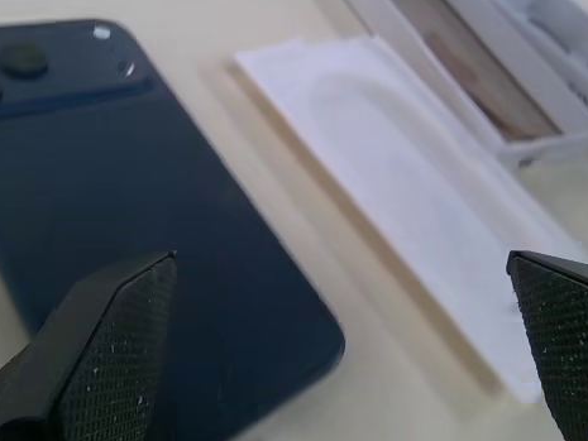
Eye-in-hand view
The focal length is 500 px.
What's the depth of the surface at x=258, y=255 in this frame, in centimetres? 15.8
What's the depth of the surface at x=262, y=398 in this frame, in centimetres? 13.1
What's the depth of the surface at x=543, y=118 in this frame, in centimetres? 29.0
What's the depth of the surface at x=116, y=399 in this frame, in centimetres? 7.2
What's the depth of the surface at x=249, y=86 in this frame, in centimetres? 21.6
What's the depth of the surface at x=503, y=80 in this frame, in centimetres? 30.4
